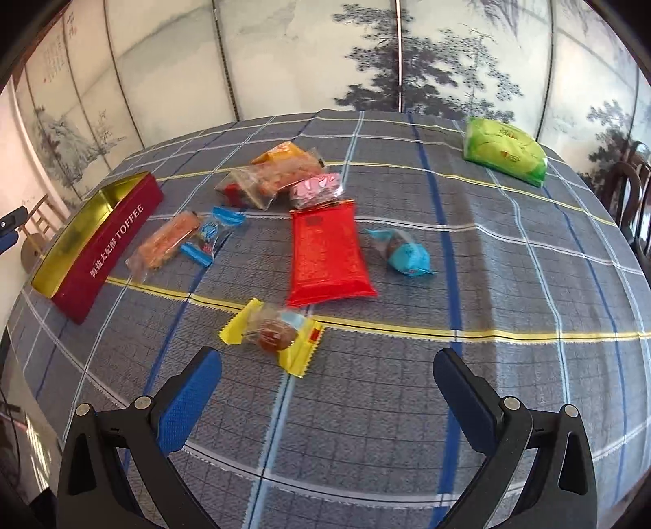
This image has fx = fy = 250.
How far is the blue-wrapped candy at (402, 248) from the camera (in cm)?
17.9
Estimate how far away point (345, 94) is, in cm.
56.2
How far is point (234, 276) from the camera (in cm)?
20.4
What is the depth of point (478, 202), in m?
0.235
